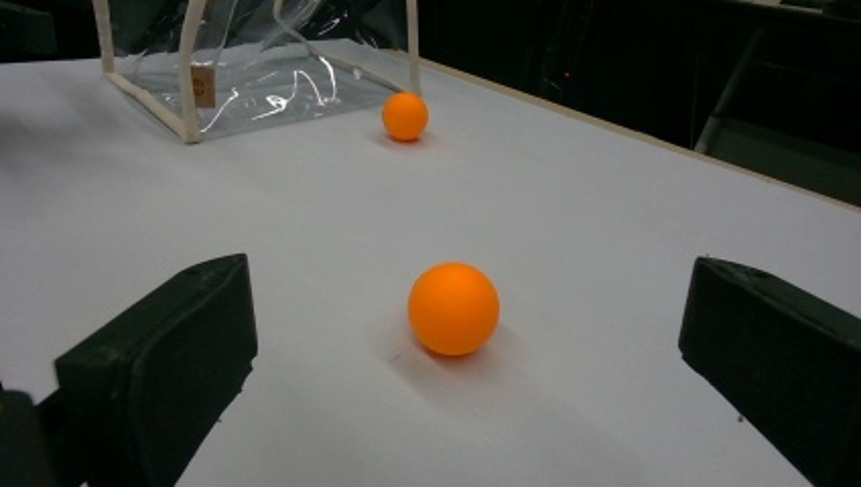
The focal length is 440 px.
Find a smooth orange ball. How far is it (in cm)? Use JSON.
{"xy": [453, 307], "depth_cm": 17.8}
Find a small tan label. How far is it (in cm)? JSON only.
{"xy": [202, 72], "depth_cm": 34.0}
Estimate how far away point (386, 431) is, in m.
0.166
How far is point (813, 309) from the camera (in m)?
0.068
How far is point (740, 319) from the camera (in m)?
0.077
